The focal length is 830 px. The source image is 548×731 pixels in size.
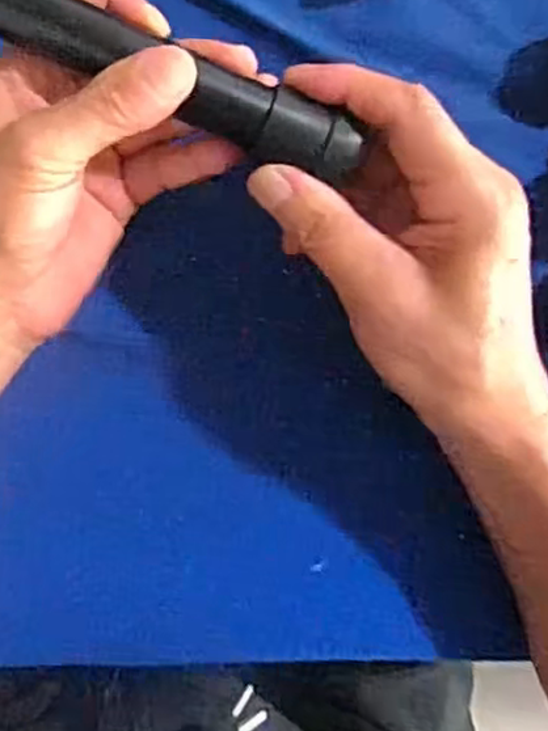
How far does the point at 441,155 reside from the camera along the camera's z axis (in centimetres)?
28.3

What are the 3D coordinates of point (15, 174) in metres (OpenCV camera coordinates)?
(-0.087, -0.065, 0.265)

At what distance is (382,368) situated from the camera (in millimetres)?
314

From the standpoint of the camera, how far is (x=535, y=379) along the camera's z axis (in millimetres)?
322

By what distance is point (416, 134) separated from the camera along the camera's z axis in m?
0.284

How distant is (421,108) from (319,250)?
59 millimetres

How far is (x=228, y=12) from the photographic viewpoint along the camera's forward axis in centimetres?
35.1

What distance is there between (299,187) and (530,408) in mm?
113

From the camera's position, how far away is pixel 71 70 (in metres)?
0.288

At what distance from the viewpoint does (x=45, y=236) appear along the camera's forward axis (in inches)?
10.98

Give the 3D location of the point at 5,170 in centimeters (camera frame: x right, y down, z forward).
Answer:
(-9.1, -6.6, 26.4)

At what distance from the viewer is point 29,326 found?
0.999 ft

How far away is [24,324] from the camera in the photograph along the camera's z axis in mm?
302

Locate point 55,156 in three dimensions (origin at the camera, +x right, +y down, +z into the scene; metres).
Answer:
(-0.073, -0.071, 0.265)
